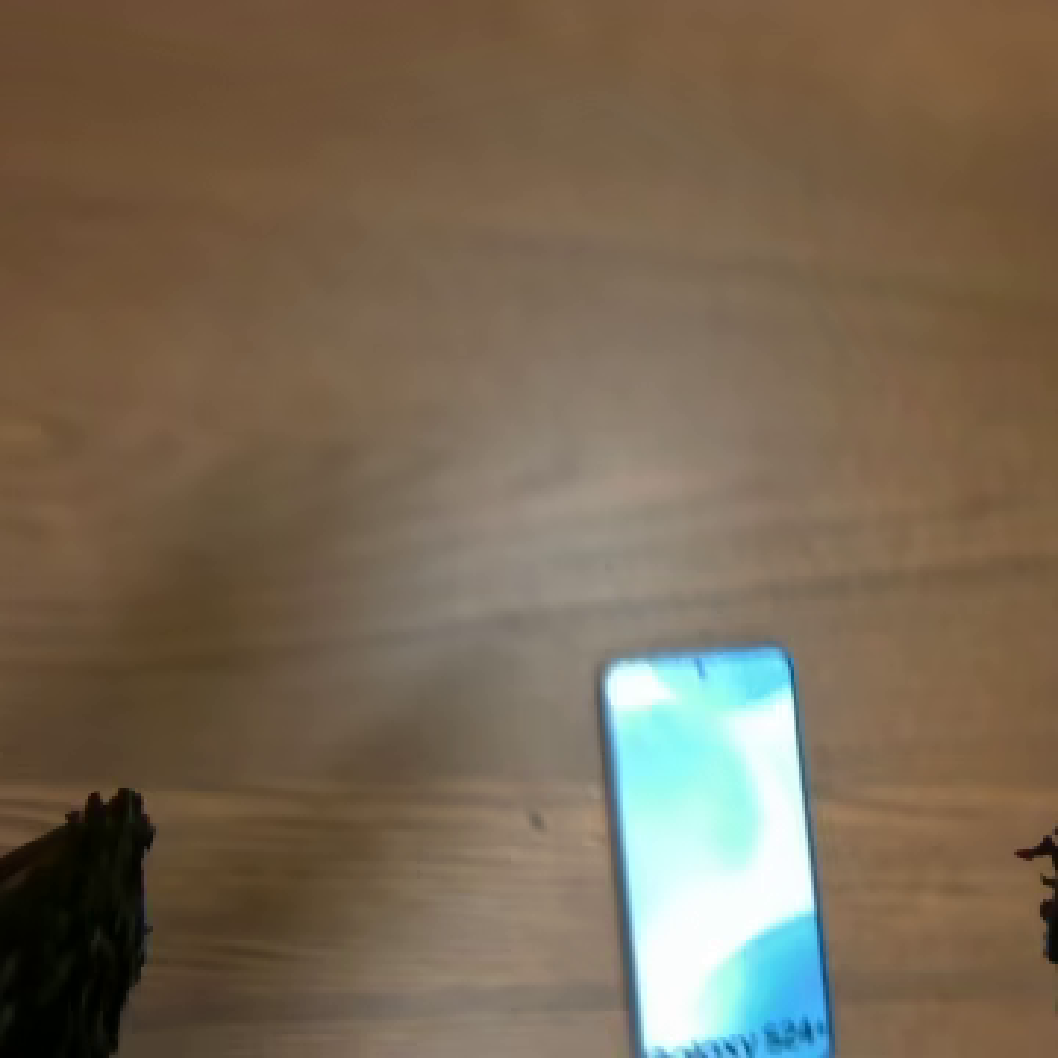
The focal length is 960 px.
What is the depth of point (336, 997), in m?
0.329
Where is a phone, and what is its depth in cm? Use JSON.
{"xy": [712, 827], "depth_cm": 35.7}
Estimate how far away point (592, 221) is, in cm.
37.9
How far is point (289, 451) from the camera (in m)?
0.344
